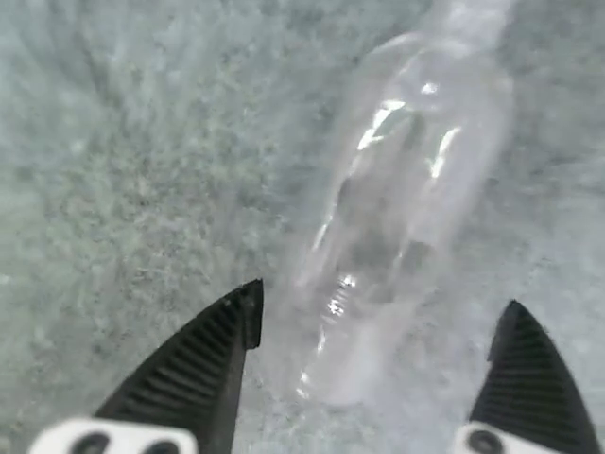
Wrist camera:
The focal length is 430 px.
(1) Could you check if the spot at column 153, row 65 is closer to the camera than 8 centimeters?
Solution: no
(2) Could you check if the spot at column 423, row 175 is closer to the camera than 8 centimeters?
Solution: no
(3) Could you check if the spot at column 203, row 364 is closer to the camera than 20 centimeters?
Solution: yes
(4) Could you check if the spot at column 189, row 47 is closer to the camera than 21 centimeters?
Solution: yes
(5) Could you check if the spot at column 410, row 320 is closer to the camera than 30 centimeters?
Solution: yes
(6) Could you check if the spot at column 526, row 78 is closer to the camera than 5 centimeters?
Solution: no
